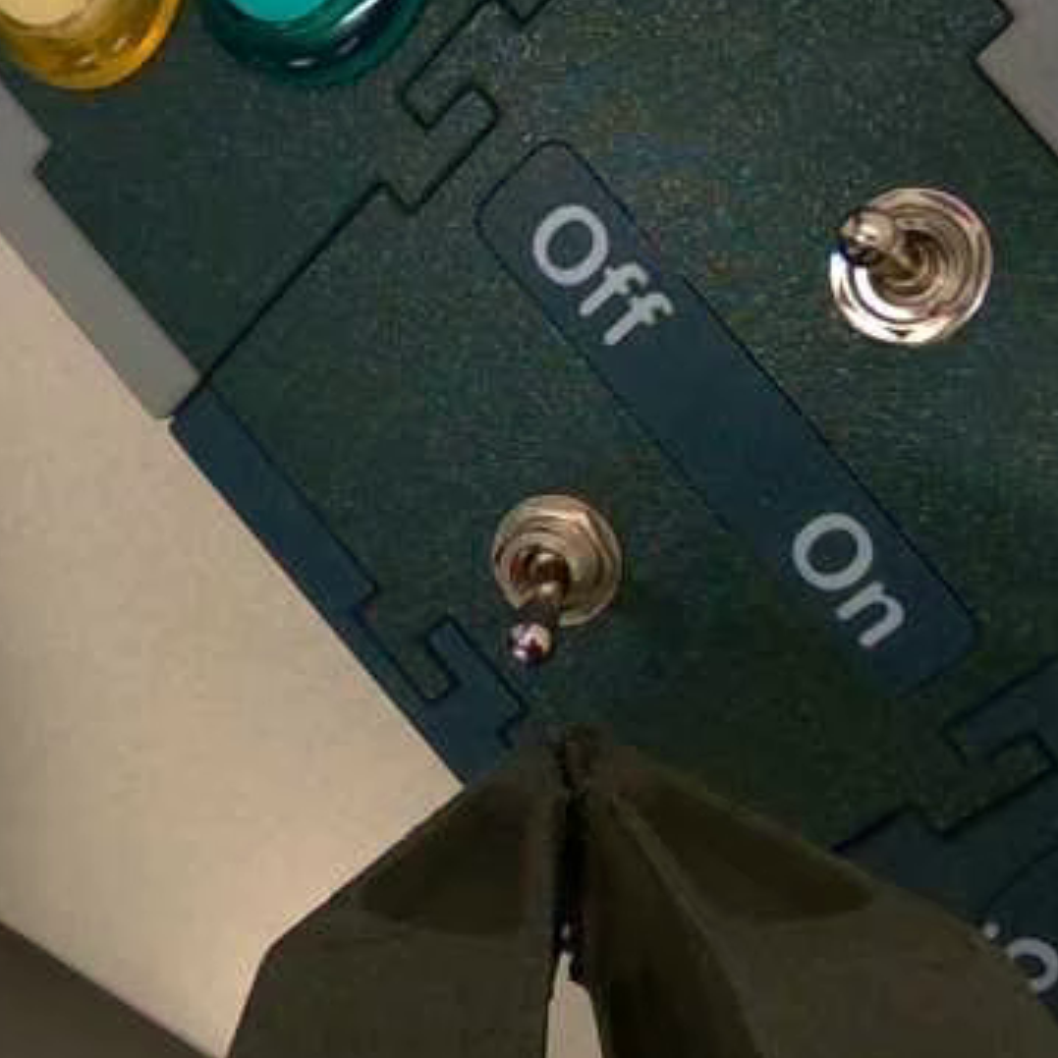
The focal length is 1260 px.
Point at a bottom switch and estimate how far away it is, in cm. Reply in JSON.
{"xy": [552, 570], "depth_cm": 16.3}
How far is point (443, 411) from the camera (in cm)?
16.4
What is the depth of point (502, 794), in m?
0.116
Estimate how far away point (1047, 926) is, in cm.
15.1
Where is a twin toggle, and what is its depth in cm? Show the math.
Position in the image: (903, 266)
Edges: (829, 255), (992, 278)
Apparent span = √((992 − 829)² + (278 − 255)²) = 165 px
Real span ≈ 1.8 cm
Distance from the camera = focal length × real span ÷ apparent span = 1260 × 1.8 ÷ 165 = 13.7 cm
